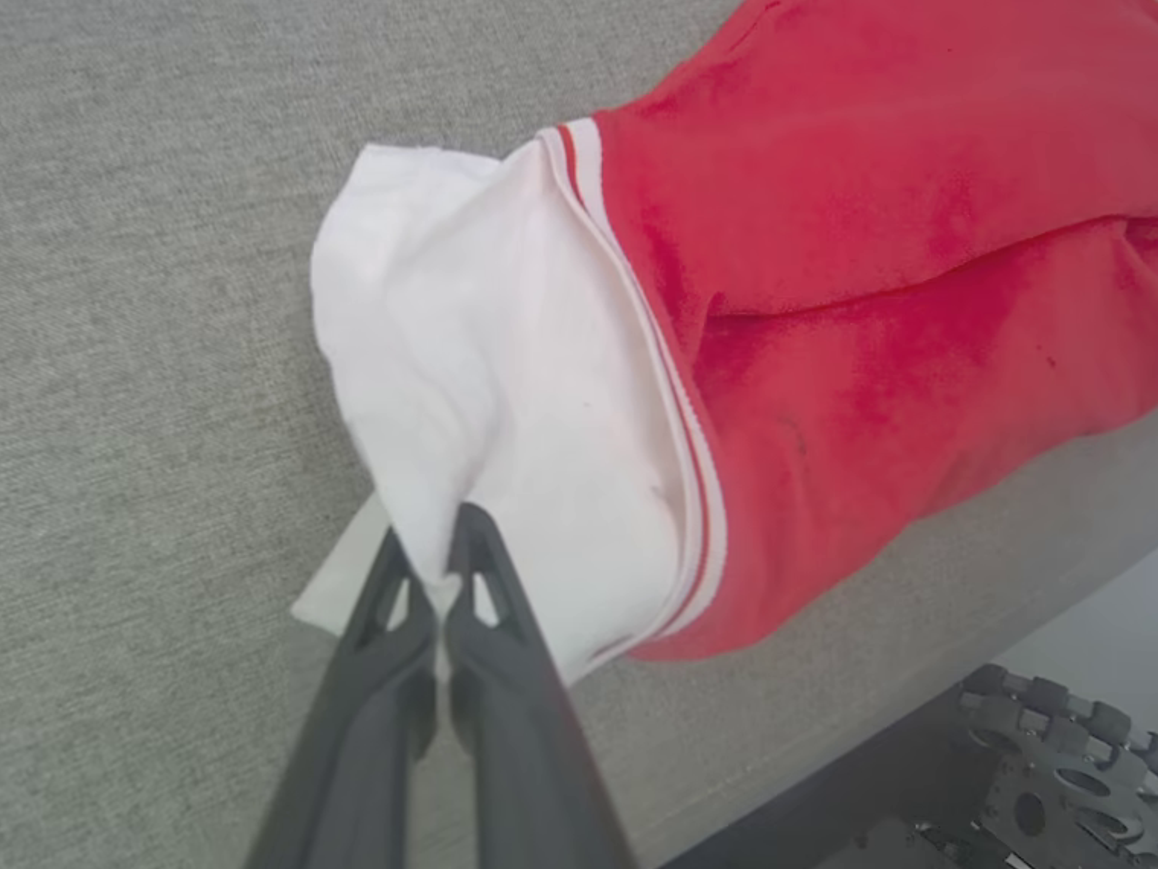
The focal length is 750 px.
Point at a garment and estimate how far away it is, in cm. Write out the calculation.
Pixel: (881, 255)
Edges: (726, 21), (948, 506)
Span in the image = sqrt((948 - 726)**2 + (506 - 21)**2) = 533 px
Real span ~ 15.9 cm
Distance = focal length * real span / span in the image = 750 * 15.9 / 533 = 22.4 cm
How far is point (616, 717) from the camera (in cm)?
18.8
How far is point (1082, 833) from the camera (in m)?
0.449
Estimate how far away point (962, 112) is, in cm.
21.9
